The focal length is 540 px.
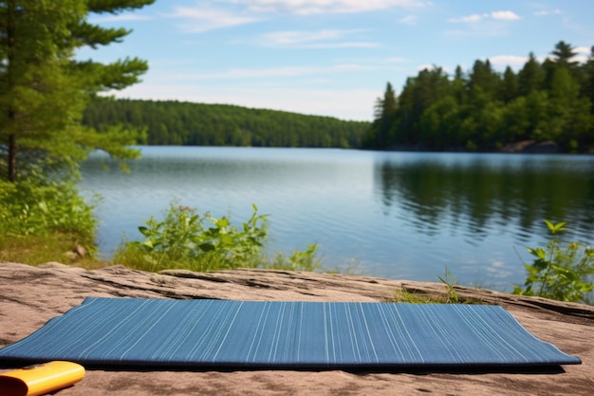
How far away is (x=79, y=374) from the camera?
211 centimetres

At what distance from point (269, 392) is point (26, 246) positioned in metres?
6.89

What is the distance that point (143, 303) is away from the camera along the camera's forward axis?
3.17 metres

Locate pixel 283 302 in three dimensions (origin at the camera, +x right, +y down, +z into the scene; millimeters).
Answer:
(-83, 626, 3244)

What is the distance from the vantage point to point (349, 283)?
4.11 metres

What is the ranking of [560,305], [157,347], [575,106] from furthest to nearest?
[575,106] > [560,305] > [157,347]

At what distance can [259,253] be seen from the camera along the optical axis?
7.05m

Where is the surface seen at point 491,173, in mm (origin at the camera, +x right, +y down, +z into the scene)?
(12509, -1590, 34844)

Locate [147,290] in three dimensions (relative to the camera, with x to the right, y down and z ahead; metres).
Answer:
(-1.01, 0.62, 3.66)

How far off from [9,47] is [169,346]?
29.5 ft

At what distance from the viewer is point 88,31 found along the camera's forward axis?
36.1 feet

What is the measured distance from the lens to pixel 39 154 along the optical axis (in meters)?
10.6

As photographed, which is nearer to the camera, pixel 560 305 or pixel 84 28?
pixel 560 305

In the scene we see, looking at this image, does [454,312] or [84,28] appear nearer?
[454,312]

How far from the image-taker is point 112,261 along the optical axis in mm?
6906

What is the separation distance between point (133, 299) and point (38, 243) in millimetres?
5620

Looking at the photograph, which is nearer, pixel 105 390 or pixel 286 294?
pixel 105 390

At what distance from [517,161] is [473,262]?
39027 mm

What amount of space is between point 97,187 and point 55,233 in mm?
15270

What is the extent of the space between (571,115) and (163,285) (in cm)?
6187

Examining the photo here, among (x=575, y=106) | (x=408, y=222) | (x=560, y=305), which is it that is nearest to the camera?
(x=560, y=305)

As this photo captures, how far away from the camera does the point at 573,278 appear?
5.62 metres

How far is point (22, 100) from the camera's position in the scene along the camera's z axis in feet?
29.6
